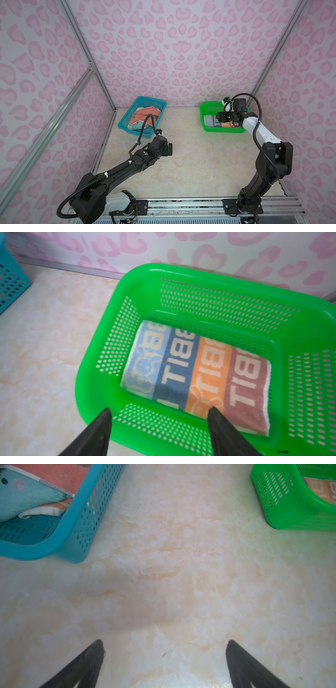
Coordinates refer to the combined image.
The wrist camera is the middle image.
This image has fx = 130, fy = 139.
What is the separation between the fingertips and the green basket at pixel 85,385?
Approx. 13.1 cm
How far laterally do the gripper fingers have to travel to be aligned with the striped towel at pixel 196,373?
Right 7.5 cm
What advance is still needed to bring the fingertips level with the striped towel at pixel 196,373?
Approx. 13.1 cm
